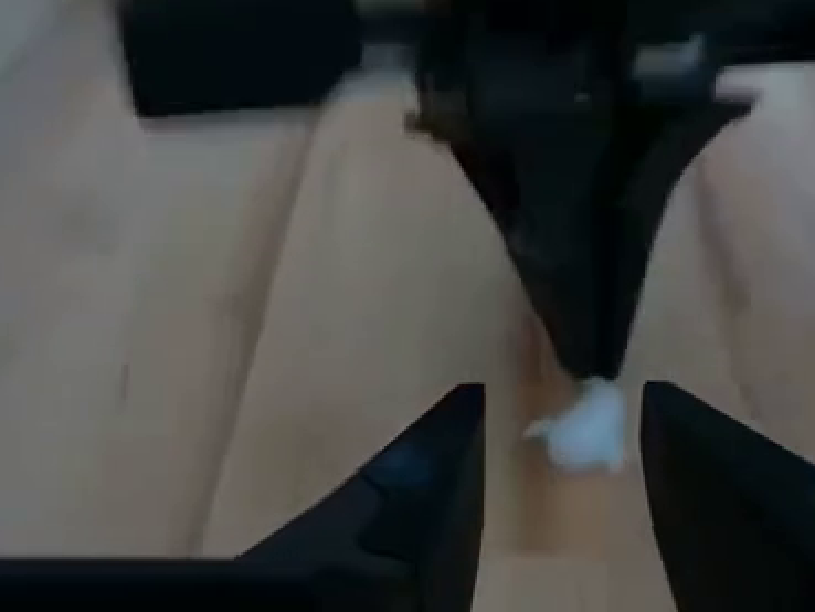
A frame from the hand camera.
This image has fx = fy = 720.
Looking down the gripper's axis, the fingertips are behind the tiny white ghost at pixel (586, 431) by 6.6 cm.
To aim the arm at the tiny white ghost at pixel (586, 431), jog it 1.3 cm to the right and 4.5 cm down.
